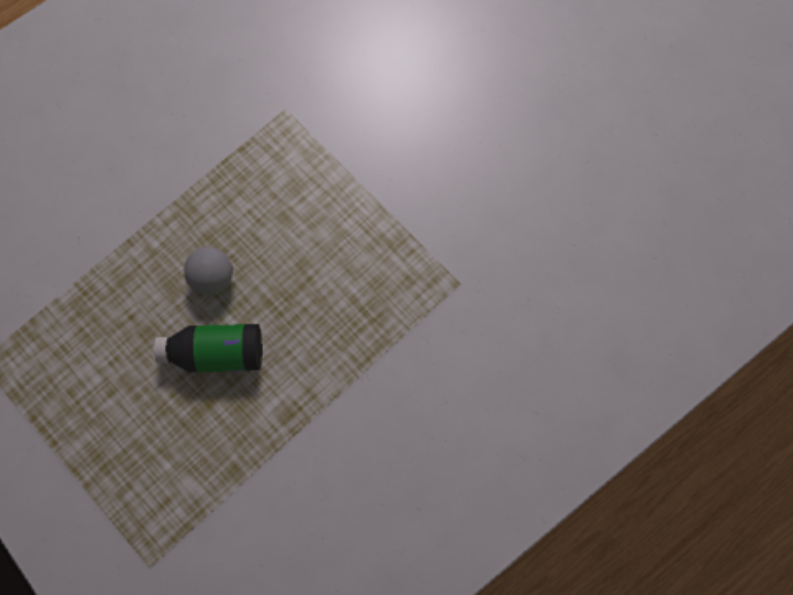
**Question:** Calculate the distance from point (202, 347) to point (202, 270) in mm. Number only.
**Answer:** 91

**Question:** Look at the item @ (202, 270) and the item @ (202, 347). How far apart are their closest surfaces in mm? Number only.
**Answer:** 38

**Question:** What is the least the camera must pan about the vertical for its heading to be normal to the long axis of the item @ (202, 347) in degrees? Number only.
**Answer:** 2

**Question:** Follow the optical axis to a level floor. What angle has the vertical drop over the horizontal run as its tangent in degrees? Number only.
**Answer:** 74

